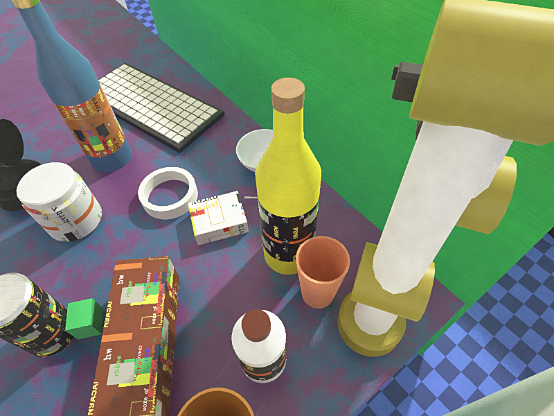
- Which has more distance from the camera: the bottle at pixel (75,92) or the keyboard at pixel (158,107)?
- the keyboard
- If I'm looking through this camera, how far away is the box at pixel (217,218)?
- 591mm
- Point (475,209) is how far from the camera?
- 288mm
- What's the as-the-crow-flies distance from the bottle at pixel (75,92) to the box at pixel (217,218)?
- 278mm
- So how far away from us is point (120,338) in this picture?
- 449mm
- How far are the keyboard at pixel (158,107) and point (67,107) from each other?
- 218mm
- closest to cam between point (248,340) and point (67,107)?
- point (248,340)
- Depth reading at point (232,48)?
- 1097mm
